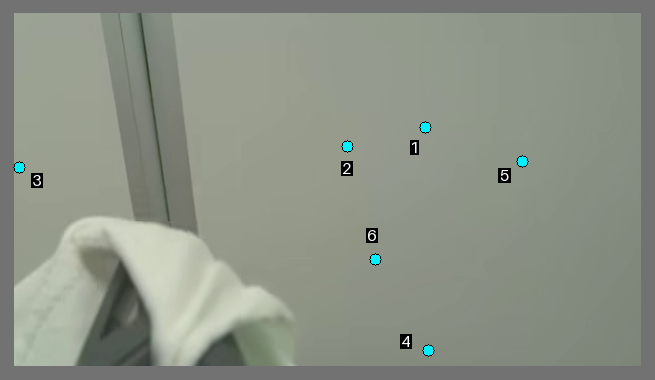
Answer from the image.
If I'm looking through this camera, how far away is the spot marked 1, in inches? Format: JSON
{"result_in": 21.2}
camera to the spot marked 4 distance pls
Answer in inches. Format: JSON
{"result_in": 23.6}
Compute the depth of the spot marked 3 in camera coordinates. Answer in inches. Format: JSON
{"result_in": 21.0}
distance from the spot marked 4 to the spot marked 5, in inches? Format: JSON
{"result_in": 8.1}
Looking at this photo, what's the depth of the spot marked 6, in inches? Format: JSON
{"result_in": 22.5}
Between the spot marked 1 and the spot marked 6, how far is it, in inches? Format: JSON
{"result_in": 5.3}
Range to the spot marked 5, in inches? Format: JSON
{"result_in": 21.6}
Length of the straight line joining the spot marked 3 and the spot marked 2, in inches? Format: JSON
{"result_in": 13.6}
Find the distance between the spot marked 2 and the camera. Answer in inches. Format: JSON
{"result_in": 21.3}
